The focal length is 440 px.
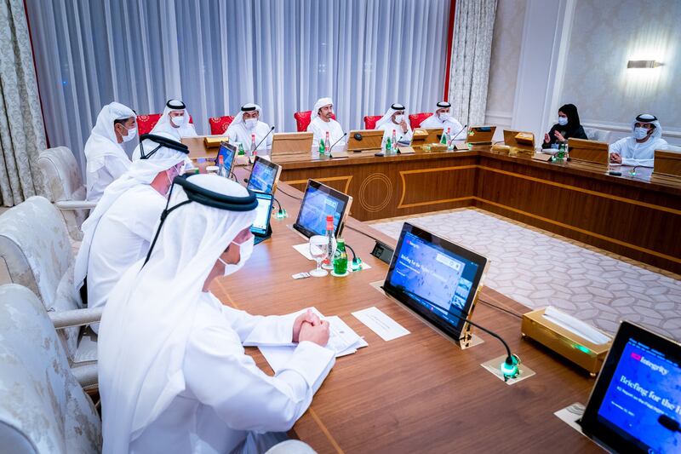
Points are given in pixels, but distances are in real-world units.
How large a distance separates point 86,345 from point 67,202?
1.65 meters

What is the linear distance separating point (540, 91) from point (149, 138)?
253 inches

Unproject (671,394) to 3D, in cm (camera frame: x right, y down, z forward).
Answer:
(68, 35, 91)

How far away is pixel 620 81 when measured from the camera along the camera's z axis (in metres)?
6.07

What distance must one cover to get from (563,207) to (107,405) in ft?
14.8

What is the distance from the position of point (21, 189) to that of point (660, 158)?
21.8ft

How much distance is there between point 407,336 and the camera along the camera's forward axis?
146 cm

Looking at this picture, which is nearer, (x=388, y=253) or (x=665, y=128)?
(x=388, y=253)

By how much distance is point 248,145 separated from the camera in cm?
561

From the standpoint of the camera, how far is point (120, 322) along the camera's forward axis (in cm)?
104

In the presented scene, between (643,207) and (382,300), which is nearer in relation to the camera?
(382,300)

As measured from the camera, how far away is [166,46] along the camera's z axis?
571 cm

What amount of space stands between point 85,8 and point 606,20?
6.79m

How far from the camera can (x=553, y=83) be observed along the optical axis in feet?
22.4

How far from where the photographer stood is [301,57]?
6.54 metres

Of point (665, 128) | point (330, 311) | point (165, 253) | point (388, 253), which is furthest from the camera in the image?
point (665, 128)

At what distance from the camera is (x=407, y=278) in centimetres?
163

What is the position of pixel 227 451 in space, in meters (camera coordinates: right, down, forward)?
(-0.29, 0.58, 1.14)

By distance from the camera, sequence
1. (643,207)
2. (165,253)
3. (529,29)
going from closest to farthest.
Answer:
(165,253)
(643,207)
(529,29)

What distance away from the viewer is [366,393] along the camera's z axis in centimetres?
119

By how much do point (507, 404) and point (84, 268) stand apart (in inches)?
70.0

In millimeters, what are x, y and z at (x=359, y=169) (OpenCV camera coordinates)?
(202, -611, 4660)

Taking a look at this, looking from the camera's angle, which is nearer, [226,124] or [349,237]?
[349,237]
